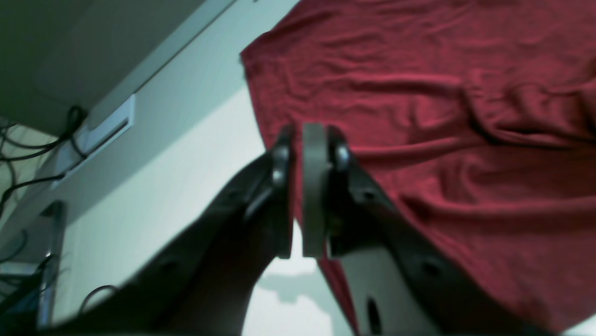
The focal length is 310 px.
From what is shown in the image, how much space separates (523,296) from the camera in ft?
0.524

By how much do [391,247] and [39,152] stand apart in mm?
753

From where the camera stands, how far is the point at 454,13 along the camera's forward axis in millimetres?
242

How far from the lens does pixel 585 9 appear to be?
191mm

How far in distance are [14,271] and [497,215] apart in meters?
0.685

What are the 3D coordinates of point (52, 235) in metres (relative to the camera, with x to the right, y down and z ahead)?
(-0.369, 0.102, 0.476)

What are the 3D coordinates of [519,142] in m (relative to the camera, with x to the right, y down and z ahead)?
(0.135, -0.016, 0.183)

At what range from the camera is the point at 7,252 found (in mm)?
560

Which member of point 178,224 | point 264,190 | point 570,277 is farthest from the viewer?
point 178,224

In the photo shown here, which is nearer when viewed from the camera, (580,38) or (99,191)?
(580,38)

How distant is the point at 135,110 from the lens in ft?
1.642

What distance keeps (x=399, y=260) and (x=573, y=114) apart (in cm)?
18.5

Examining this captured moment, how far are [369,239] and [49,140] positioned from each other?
2.572 feet

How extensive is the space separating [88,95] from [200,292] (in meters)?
0.637

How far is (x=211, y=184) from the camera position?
1.105ft

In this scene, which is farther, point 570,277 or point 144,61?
point 144,61

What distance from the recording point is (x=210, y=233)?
0.234 ft

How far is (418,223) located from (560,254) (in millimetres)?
74

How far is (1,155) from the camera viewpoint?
81.4cm

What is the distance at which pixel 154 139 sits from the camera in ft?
1.431

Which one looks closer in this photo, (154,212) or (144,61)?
(154,212)

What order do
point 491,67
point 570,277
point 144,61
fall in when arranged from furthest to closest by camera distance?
point 144,61 → point 491,67 → point 570,277

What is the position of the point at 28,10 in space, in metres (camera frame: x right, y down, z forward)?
(-0.380, -0.222, 0.446)
